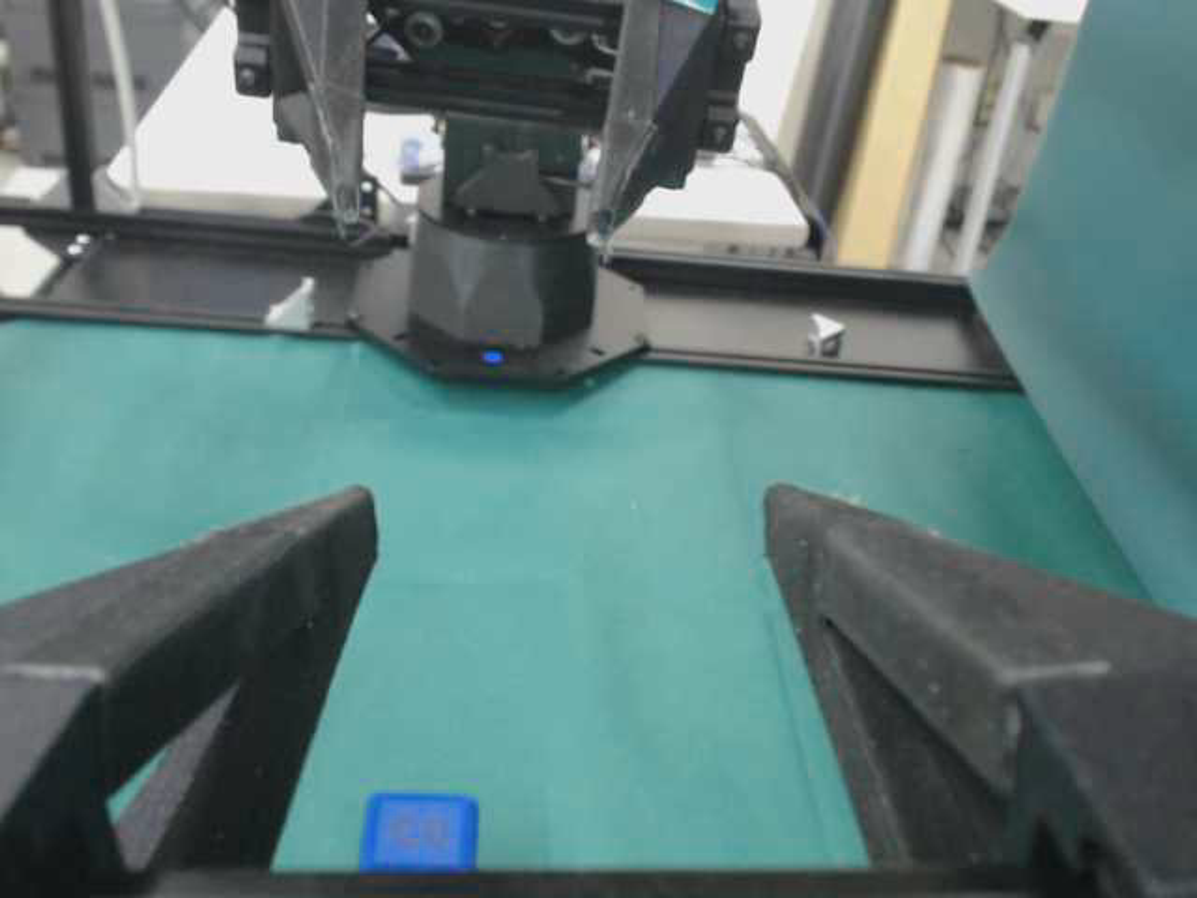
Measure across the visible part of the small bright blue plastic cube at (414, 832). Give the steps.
Actual span ~ 3.8 cm
Opposite edges: (365, 832), (477, 832)
Span in pixels = 477 - 365 = 112 px
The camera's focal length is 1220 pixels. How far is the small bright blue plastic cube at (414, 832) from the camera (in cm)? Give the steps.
Distance from the camera = focal length * actual span / span in pixels = 1220 * 3.8 / 112 = 41.4 cm
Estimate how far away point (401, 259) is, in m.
0.826
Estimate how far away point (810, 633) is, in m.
0.140
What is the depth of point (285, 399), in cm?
70.4
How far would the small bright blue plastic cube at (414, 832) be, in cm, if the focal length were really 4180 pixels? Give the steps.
Distance from the camera = focal length * actual span / span in pixels = 4180 * 3.8 / 112 = 141.8 cm
